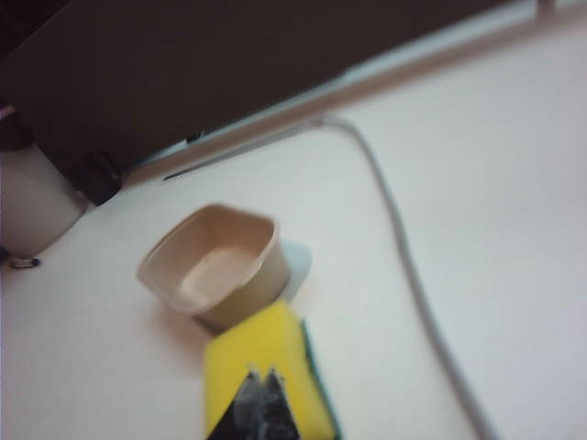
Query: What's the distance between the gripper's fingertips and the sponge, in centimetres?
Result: 18.3 cm
